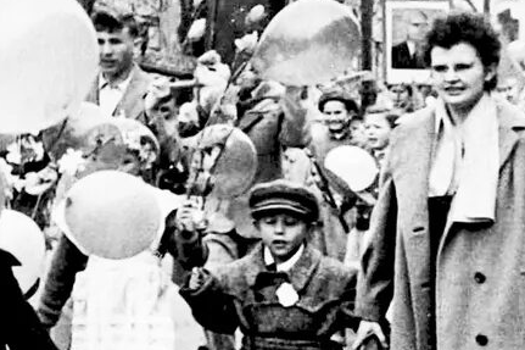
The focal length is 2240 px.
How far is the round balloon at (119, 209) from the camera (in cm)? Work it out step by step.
Edges: (62, 213), (167, 213)
True size ≈ 33.9 cm
Size in pixels = 167 - 62 = 105 px
Distance = focal length · true size / size in pixels = 2240 · 33.9 / 105 = 723.2 cm
